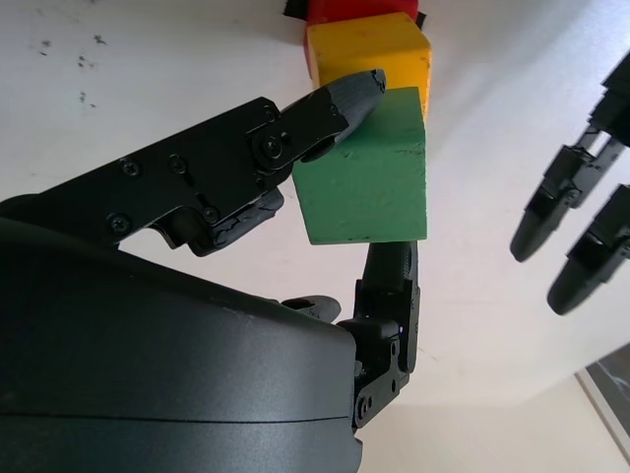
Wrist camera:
Operator: I'm trying to tell which is farther from the camera, the surface at (424,249) or the surface at (545,162).
Robot: surface at (424,249)
Operator: The surface at (535,445) is how far from the camera (cm)? Leave out the unit.
Robot: 74.6
Operator: For this image, is the surface at (238,20) less than 47 centimetres away from the camera? (yes/no)
Robot: yes
Operator: Is the surface at (471,179) at a shallower depth than the surface at (585,425)? (yes/no)
Robot: yes
Operator: distance from camera to the surface at (476,313) (cm)? Leave out the unit.
Robot: 45.6
